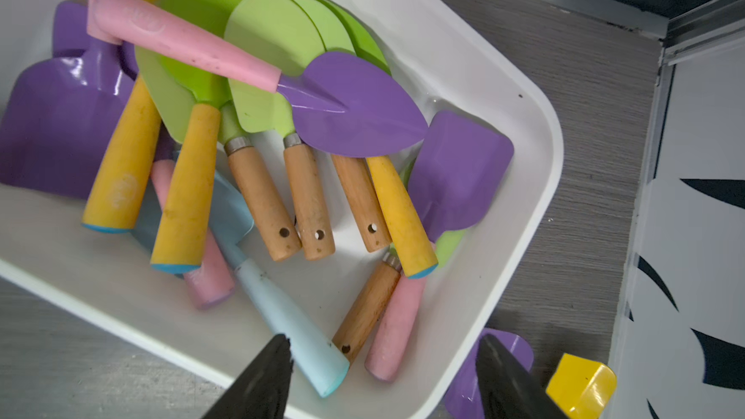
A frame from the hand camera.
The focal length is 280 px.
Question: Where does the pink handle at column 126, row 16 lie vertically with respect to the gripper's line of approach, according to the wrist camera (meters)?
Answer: 0.096 m up

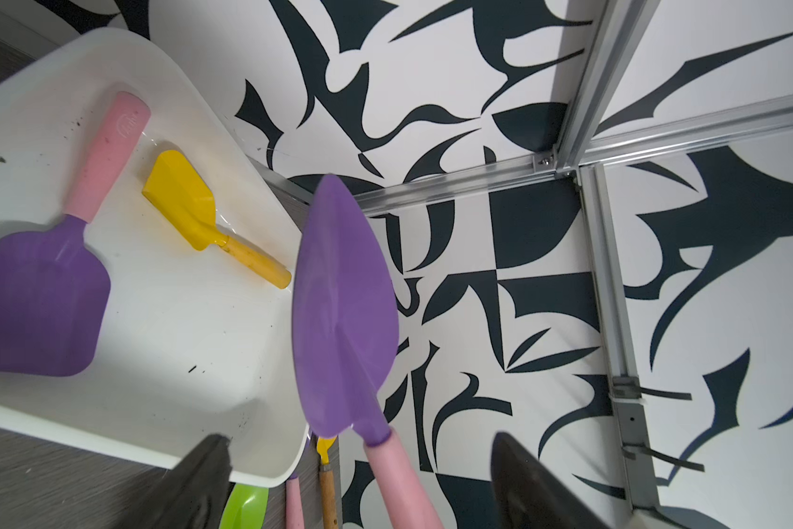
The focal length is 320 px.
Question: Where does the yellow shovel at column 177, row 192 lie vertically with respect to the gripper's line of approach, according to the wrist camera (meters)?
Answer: 0.018 m up

